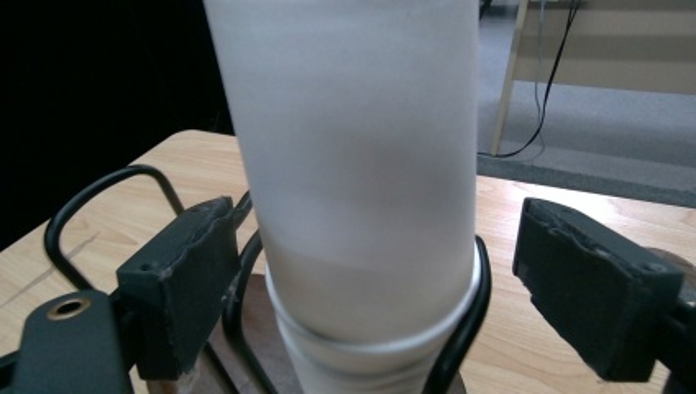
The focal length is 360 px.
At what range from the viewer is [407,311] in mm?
88

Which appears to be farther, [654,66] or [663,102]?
[663,102]

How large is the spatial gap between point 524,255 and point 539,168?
155.7cm

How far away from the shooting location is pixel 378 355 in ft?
0.311

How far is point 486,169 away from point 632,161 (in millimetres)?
580

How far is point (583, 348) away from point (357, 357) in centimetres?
5.0

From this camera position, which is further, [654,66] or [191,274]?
[654,66]

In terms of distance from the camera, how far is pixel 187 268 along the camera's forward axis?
71mm

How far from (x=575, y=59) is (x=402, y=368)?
1.395 metres

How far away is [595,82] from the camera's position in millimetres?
1191

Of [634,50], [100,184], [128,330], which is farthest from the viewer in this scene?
[634,50]

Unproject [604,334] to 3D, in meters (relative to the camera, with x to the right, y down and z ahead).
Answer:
(0.049, 0.026, 0.067)

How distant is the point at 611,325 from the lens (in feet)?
0.215

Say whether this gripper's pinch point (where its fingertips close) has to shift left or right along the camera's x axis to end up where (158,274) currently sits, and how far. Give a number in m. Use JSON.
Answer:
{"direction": "left", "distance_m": 0.043}

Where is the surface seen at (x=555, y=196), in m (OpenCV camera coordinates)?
(0.195, -0.002, 0.330)

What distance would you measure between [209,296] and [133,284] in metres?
0.018

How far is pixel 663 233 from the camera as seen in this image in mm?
285

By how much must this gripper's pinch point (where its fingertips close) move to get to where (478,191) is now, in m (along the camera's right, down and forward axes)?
(0.120, -0.015, 0.235)

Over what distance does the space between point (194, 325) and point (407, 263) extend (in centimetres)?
4.6

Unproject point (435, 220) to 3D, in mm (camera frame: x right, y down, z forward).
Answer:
(20, 5, 80)

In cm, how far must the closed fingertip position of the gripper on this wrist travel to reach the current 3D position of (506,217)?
24.4

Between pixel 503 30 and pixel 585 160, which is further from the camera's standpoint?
pixel 503 30

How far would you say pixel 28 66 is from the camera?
2.869 ft

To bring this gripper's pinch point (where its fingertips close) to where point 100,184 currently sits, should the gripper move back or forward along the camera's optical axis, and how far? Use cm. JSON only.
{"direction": "forward", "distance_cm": 8.2}

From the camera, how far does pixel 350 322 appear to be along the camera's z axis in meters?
0.084

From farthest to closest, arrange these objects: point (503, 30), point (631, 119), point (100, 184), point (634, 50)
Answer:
point (503, 30), point (631, 119), point (634, 50), point (100, 184)

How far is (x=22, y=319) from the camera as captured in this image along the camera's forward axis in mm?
280
